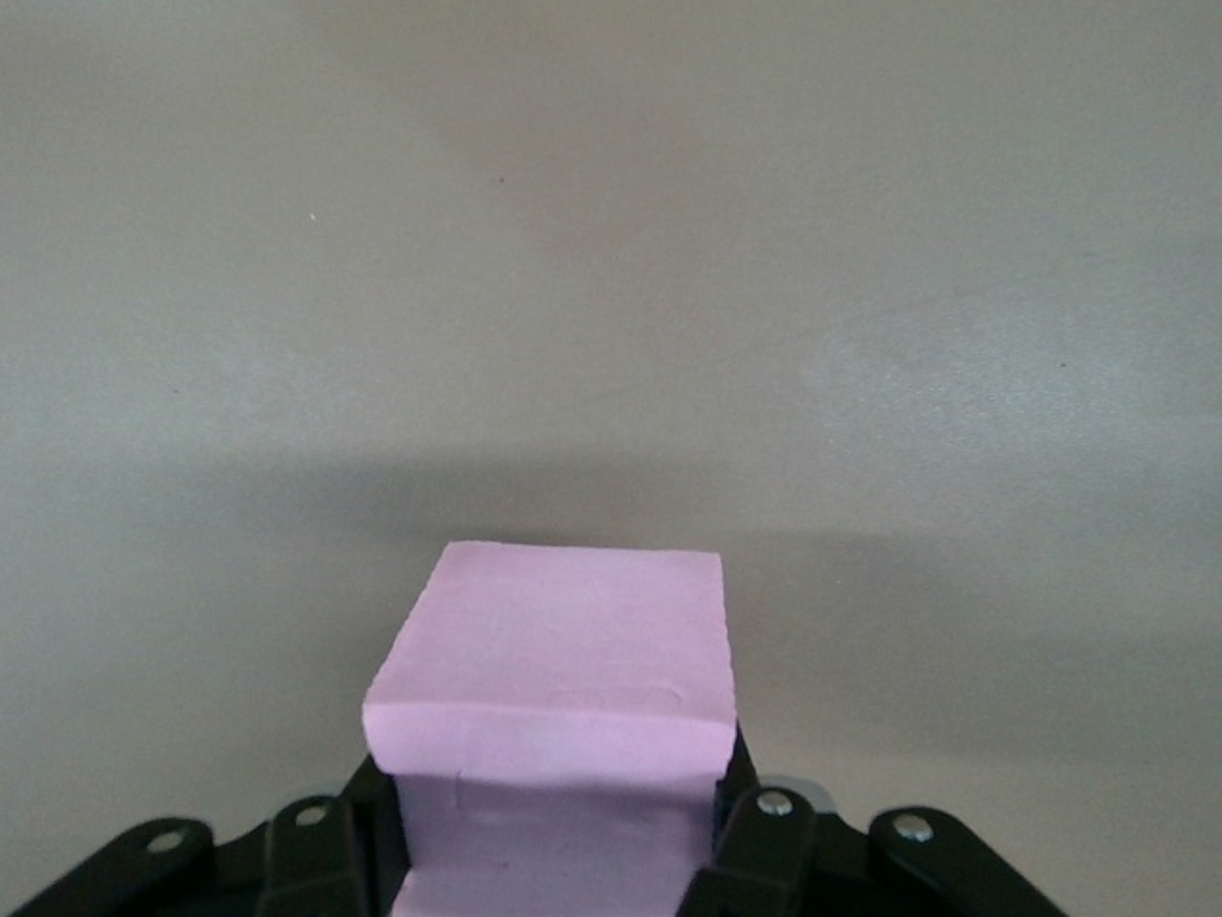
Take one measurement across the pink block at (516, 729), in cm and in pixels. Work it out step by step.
Physical size ≈ 5.9 cm
Edges: (365, 729), (734, 729)
Size in the image = 734 − 365 = 369 px
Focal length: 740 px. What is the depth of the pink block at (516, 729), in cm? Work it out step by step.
Distance from the camera = focal length × physical size / size in the image = 740 × 5.9 / 369 = 11.8 cm
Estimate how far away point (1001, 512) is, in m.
0.265
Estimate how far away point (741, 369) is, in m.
0.275
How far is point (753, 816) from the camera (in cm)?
11.0
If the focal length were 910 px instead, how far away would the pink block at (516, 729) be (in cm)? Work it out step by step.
Distance from the camera = focal length × physical size / size in the image = 910 × 5.9 / 369 = 14.6 cm
